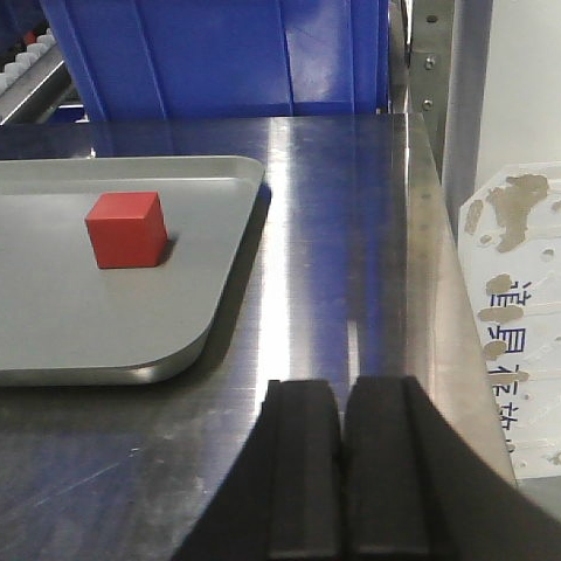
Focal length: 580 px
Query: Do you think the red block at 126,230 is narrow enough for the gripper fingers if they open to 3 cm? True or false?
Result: False.
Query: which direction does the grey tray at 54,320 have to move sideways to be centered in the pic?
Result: Right.
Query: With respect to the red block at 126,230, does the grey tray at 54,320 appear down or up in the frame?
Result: Down.
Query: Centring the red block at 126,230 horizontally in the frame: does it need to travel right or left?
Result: Right.
